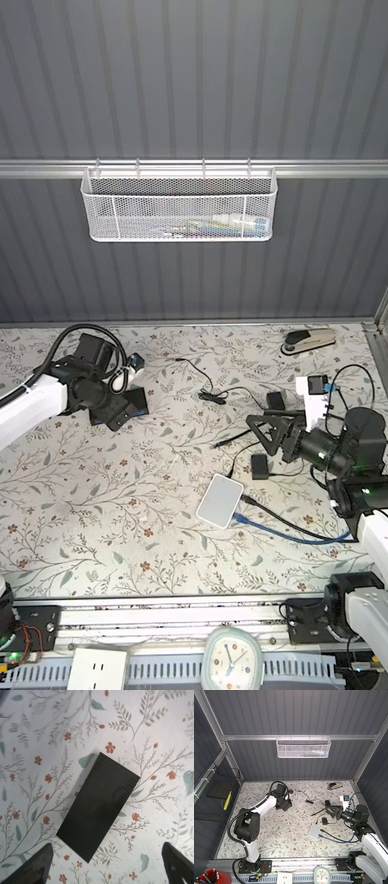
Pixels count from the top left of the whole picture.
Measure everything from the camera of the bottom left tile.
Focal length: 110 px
Before I do anything, I need to know how wide the switch at (x=100, y=805) is.
Options: 6.6 cm | 3.4 cm | 1.8 cm
Answer: 6.6 cm
If I'm looking through this camera, how far away is the switch at (x=100, y=805)?
Options: 16.1 cm | 24.4 cm
Answer: 16.1 cm
